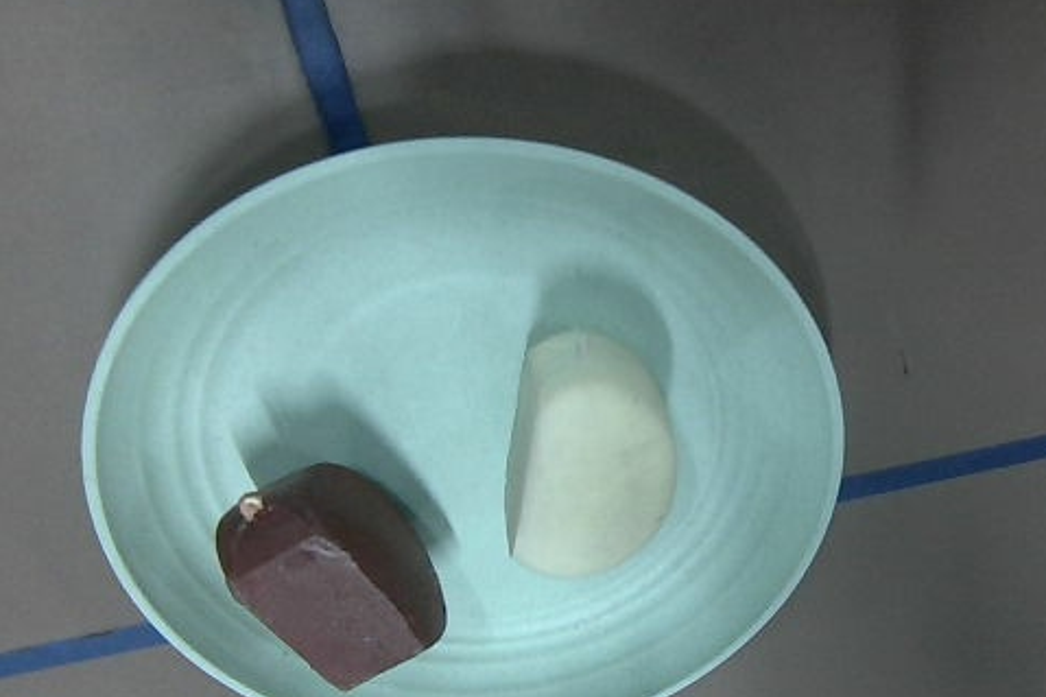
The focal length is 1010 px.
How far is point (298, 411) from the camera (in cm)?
27.4
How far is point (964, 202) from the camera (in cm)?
27.8
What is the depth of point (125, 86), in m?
0.228
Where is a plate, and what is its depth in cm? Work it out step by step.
Pixel: (350, 315)
Edges: (84, 441), (841, 441)
Size in the image = 841 - 84 = 757 px
Physical size ~ 19.2 cm
Depth = focal length * physical size / size in the image = 1010 * 19.2 / 757 = 25.6 cm
